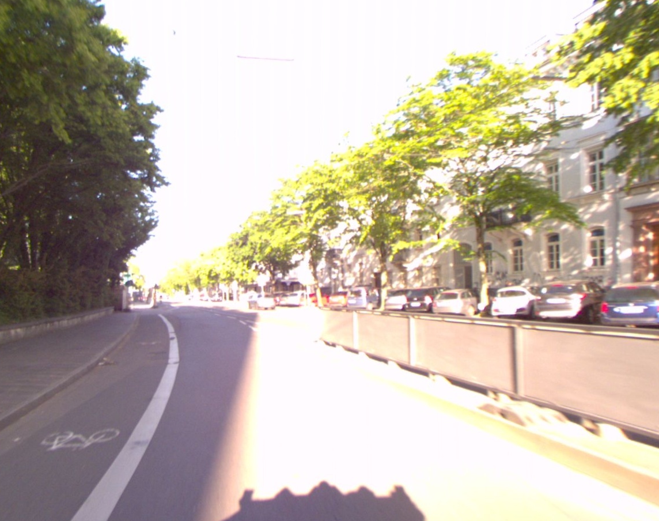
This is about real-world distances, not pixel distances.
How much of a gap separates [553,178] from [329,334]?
2307cm

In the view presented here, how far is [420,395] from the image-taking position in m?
7.20

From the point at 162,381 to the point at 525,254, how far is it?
26.8 meters

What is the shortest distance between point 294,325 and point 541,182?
576 inches

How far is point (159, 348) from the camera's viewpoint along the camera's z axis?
16.3m

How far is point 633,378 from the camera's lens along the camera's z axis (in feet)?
15.6

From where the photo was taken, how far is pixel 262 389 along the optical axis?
28.4 feet

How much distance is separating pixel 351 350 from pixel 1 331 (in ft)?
36.1

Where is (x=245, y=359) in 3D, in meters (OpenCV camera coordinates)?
(-2.15, 2.39, 12.38)

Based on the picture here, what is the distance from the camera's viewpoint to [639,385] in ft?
15.6

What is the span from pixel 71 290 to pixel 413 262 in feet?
90.5

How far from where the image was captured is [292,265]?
226ft

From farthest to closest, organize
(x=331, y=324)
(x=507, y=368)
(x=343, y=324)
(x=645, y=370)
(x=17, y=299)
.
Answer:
(x=17, y=299) → (x=331, y=324) → (x=343, y=324) → (x=507, y=368) → (x=645, y=370)

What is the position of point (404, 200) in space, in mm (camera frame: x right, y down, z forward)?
(5081, -4462, 42515)

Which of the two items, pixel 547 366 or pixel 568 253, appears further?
pixel 568 253

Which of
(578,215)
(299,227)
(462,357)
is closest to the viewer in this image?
(462,357)

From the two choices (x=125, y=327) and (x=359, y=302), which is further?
(x=359, y=302)

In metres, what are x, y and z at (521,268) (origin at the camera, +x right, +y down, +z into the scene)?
(10.47, 0.64, 33.32)

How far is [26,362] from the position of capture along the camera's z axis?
11.5 meters

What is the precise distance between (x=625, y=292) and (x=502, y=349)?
14.3 metres

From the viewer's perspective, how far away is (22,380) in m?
9.27

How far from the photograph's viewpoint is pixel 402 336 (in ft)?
28.9

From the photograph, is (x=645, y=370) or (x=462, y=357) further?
(x=462, y=357)
